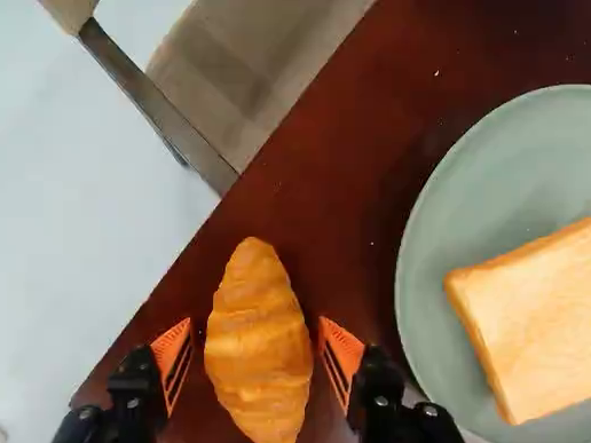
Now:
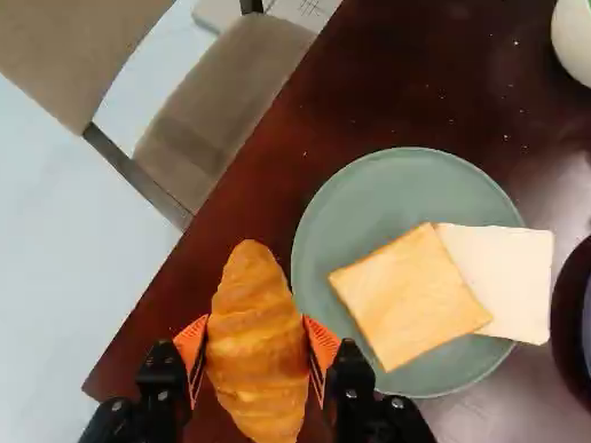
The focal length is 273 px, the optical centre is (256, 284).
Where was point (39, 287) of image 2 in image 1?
[31, 234]
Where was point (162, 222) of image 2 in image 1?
[172, 170]
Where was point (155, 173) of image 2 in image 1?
[172, 102]
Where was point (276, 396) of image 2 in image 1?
moved
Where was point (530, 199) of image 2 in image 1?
out of view
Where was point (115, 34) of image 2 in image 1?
out of view
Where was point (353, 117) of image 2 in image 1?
[513, 27]
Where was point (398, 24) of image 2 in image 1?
out of view
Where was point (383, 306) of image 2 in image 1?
[528, 332]
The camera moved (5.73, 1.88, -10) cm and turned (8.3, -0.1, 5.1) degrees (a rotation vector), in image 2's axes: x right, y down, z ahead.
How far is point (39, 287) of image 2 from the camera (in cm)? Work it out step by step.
Same point in image 1: (31, 234)
Lens distortion: small
With the camera's turn undone = (31, 234) rotated by (-8.3, 0.1, -5.1) degrees = (32, 294)
Parallax in x = 32 - 39 = -7 px, too small to triangulate
Depth by eye ≈ 100.3 cm
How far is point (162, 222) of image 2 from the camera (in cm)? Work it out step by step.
Same point in image 1: (172, 170)
Lens distortion: small
With the camera's turn undone = (172, 170) rotated by (-8.3, 0.1, -5.1) degrees = (169, 221)
Parallax in x = 169 - 162 = 7 px, too small to triangulate
Depth by eye ≈ 102.2 cm
